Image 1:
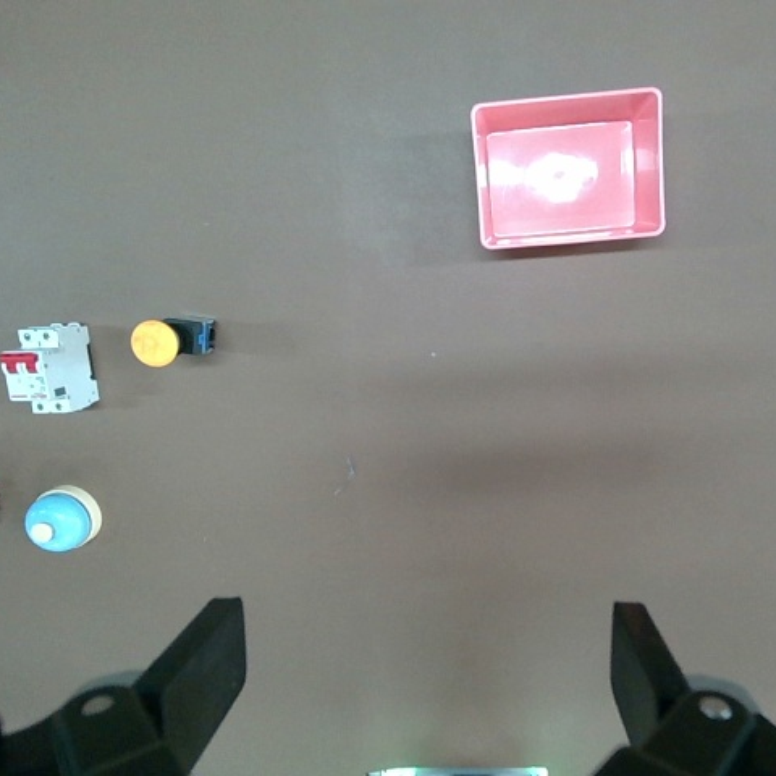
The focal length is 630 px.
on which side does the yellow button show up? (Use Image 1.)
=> left
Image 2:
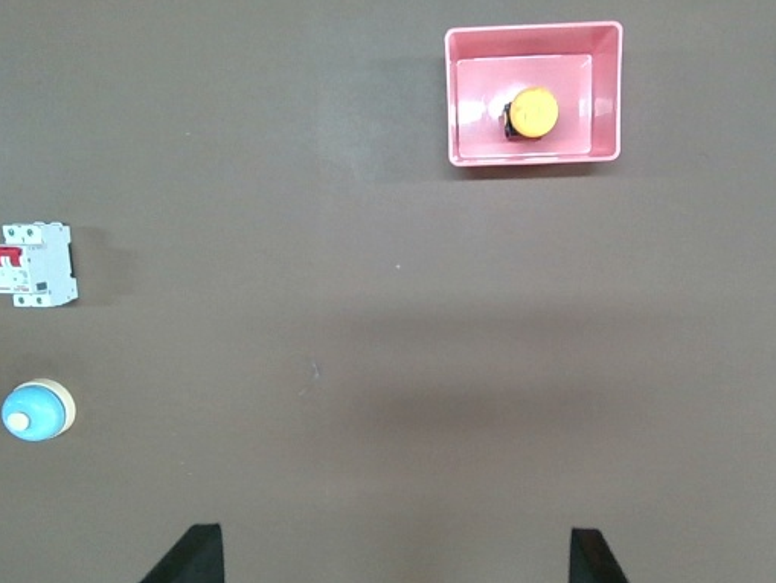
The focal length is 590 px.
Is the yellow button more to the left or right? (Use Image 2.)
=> right
